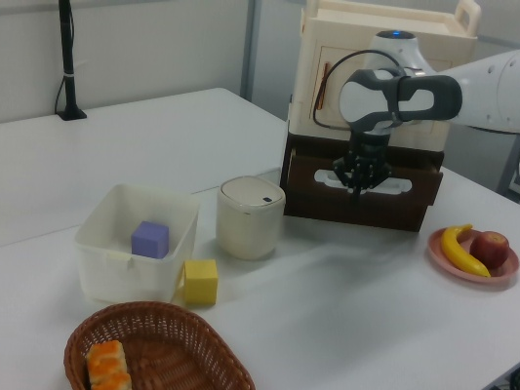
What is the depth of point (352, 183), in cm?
122.0
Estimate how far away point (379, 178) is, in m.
1.208
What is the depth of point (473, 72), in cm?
79.6
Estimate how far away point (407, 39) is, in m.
1.011
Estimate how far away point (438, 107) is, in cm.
82.5
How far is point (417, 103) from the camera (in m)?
0.856
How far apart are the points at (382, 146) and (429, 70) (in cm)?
18.7
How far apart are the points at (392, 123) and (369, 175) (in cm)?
21.9
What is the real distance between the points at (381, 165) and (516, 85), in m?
0.460
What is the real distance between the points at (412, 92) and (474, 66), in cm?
9.1
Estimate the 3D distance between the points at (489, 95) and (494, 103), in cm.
1.3
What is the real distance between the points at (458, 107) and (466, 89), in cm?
2.6
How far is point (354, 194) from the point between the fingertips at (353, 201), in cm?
2.7
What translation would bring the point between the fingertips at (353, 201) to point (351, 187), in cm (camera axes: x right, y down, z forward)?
-1.0, -2.7, -2.9
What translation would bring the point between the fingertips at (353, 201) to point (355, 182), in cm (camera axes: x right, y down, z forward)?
-0.5, -3.6, -4.3
